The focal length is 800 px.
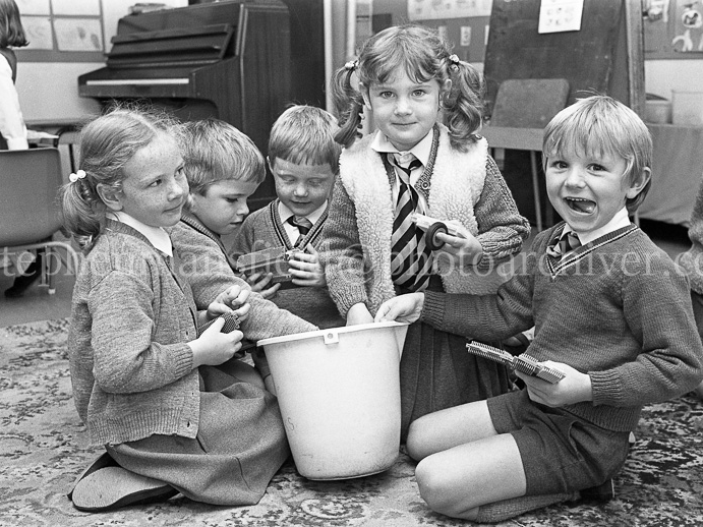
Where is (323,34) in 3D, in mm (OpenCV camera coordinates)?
(-147, -1184, 4113)

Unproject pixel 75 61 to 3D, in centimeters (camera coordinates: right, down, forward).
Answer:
(-175, -128, 506)

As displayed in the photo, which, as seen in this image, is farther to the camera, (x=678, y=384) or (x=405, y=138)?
(x=405, y=138)

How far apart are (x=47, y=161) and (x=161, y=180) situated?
153cm

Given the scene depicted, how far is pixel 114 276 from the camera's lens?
4.75 feet

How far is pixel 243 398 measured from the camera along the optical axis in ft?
5.42

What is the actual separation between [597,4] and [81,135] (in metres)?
2.69

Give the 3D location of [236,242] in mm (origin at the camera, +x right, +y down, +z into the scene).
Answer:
(-297, -54, 2059)

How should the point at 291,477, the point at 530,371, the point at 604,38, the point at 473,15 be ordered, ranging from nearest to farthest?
the point at 530,371, the point at 291,477, the point at 604,38, the point at 473,15

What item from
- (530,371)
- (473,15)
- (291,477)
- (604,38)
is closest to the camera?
(530,371)

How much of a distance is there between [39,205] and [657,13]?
3.39m

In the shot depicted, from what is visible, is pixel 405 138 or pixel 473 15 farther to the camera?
pixel 473 15

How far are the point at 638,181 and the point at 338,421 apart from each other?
72cm

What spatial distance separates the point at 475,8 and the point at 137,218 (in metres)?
3.41

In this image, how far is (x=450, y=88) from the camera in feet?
5.73

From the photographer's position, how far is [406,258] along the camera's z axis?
176cm

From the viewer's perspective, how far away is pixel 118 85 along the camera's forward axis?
4.62m

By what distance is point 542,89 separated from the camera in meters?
3.71

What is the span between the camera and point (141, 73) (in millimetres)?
4481

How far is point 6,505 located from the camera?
1538 mm

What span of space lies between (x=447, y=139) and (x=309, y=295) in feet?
1.63

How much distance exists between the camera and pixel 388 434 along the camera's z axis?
61.1 inches

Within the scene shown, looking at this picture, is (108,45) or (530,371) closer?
(530,371)
